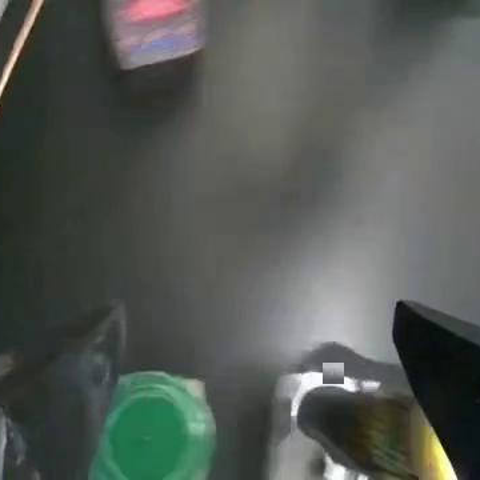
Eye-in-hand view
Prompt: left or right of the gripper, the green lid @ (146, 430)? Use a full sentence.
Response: Compared with the jaws, the green lid @ (146, 430) is off to the left.

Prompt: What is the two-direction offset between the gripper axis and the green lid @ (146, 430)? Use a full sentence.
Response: The sideways and vertical offset from the gripper's axis to the green lid @ (146, 430) is 1.4 inches left and 2.2 inches down.

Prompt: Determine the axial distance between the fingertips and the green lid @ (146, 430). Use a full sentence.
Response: Projected onto the approach axis, the distance from the fingertips to the green lid @ (146, 430) comes to 0.8 inches.

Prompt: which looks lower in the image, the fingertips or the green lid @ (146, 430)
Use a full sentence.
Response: In the image, the green lid @ (146, 430) appears lower than the fingertips.

